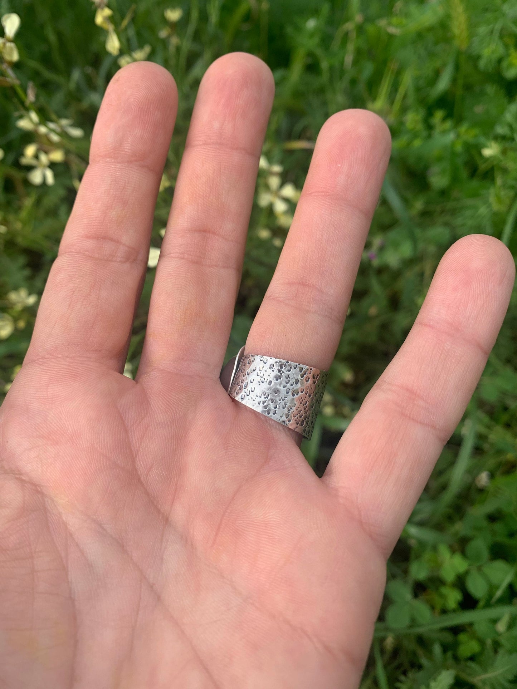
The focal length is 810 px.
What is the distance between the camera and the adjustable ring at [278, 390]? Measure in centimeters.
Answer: I'd say 17.7 cm.
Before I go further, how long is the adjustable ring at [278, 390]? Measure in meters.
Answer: About 0.022 m, I think.
